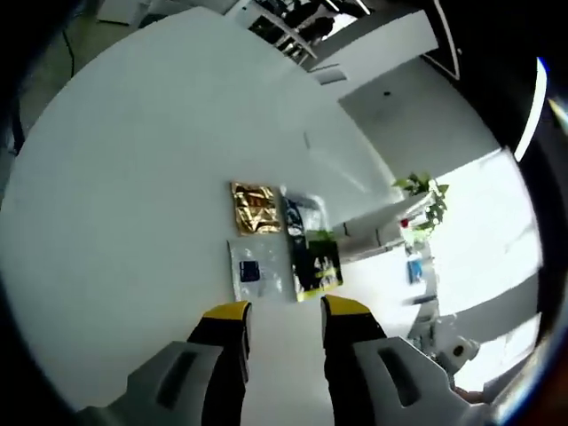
Of the spot at pixel (x=435, y=235) and the spot at pixel (x=151, y=165), which lies nearer to the camera?
Answer: spot at pixel (x=151, y=165)
What distance is the spot at pixel (x=180, y=209) from the camera at? Report lengths in mm.
Answer: 155
The spot at pixel (x=219, y=151) or the spot at pixel (x=146, y=292): which one is nearer the camera?
Answer: spot at pixel (x=146, y=292)
Which is at a greater distance from the camera, the spot at pixel (x=183, y=322) or the spot at pixel (x=436, y=208)?
Answer: spot at pixel (x=436, y=208)
what's the real distance the spot at pixel (x=183, y=322) to the spot at pixel (x=435, y=235)
Report lengths in mm.
Answer: 2690
